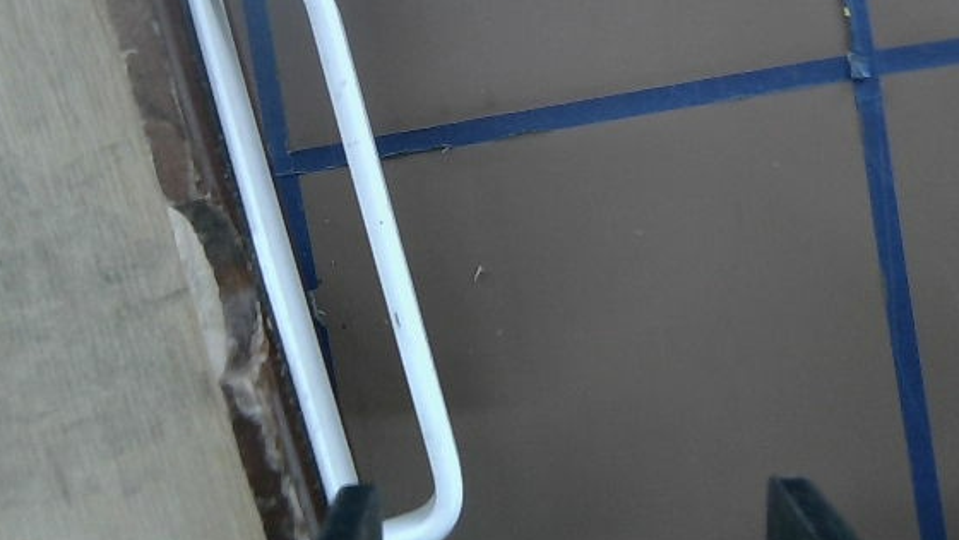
In the photo, does the handle at (408,532) appear to the left of the hand? (yes/no)
Yes
Along the approach axis only, how far from the fingertips to the handle at (408,532)? I need it in centimeters. A rough figure will do. Answer in a sentence.
Along the gripper's pointing direction, the handle at (408,532) lies ahead of the fingertips by 5 centimetres.
